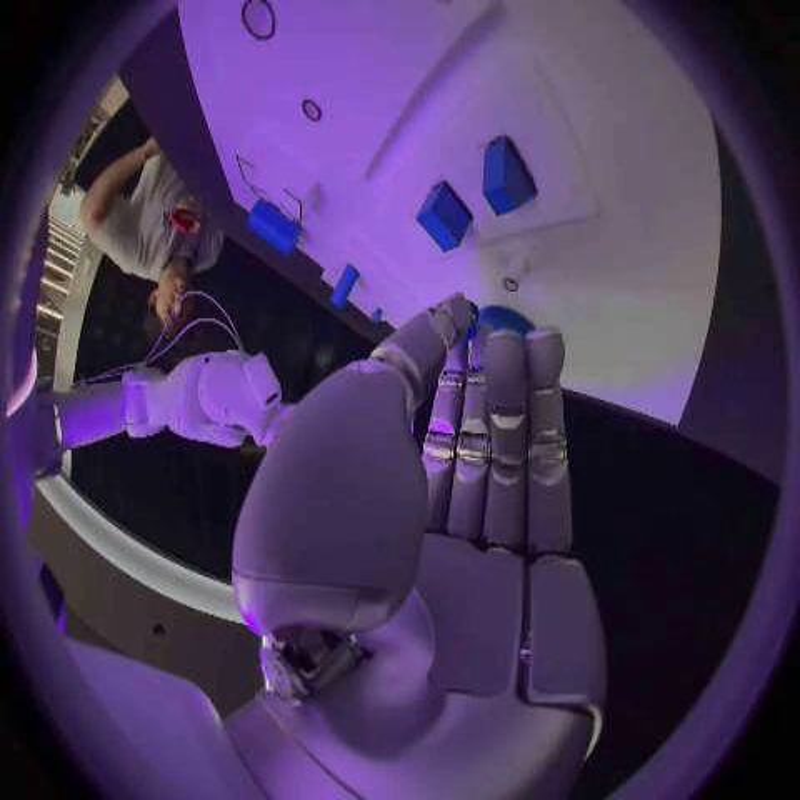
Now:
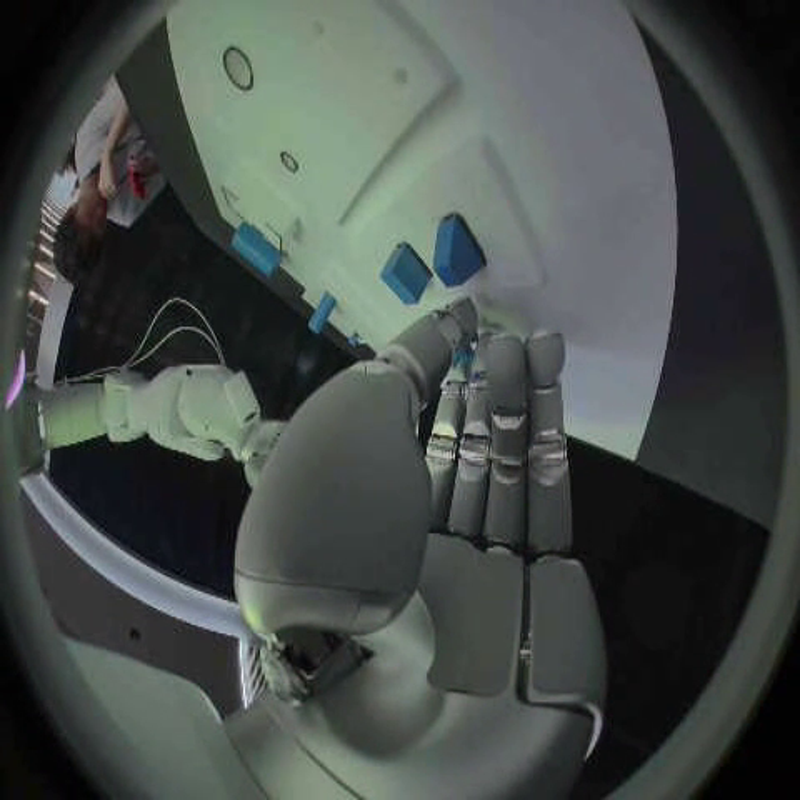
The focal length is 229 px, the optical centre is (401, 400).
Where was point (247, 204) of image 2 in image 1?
[263, 173]
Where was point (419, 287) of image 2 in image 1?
[460, 228]
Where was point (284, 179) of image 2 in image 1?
[305, 134]
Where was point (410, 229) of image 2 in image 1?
[449, 165]
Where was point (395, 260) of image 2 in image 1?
[433, 202]
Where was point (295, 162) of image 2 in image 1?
[319, 109]
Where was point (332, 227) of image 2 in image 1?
[357, 182]
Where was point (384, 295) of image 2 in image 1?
[415, 253]
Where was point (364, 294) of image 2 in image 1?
[390, 258]
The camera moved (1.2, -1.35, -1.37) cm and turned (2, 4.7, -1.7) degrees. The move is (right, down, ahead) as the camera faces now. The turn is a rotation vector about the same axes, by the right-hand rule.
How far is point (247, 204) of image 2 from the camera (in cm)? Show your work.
Match in image 1: (263, 173)
Lens distortion: too large to triangulate
Depth ≈ 13.3 cm
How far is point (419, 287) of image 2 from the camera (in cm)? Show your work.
Match in image 1: (460, 228)
Lens distortion: too large to triangulate
Depth ≈ 10.7 cm
